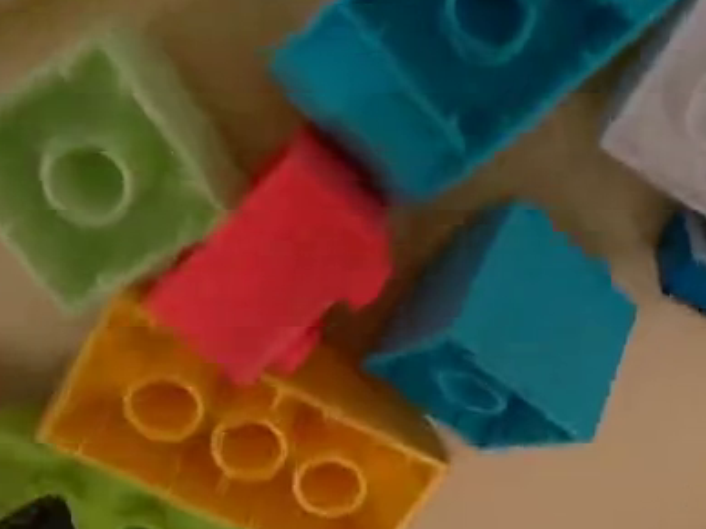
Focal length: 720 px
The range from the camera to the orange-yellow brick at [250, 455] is 12.9 cm.
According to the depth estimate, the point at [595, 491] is 15.5 cm from the camera.
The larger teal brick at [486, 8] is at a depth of 10.3 cm.
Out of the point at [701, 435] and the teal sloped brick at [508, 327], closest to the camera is the teal sloped brick at [508, 327].
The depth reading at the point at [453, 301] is 11.4 cm.
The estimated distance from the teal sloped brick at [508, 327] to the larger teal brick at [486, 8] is 4.9 cm.
